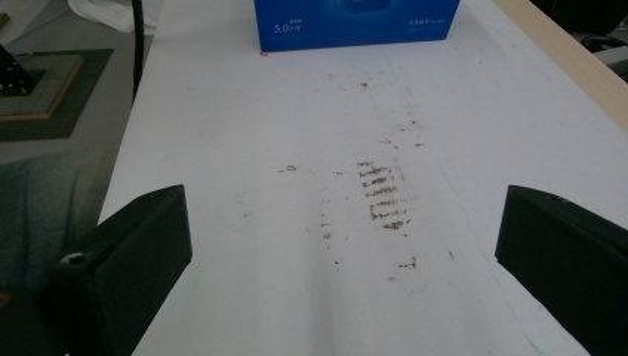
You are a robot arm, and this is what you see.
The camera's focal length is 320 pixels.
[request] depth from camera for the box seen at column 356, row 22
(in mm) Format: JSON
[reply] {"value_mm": 390}
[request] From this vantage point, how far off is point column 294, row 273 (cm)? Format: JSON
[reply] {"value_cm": 23.6}
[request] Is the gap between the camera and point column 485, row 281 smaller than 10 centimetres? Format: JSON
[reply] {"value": false}
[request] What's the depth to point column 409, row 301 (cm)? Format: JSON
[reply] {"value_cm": 22.4}
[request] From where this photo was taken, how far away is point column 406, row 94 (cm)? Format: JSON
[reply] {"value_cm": 35.8}
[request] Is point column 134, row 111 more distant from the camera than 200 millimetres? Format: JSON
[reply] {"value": true}
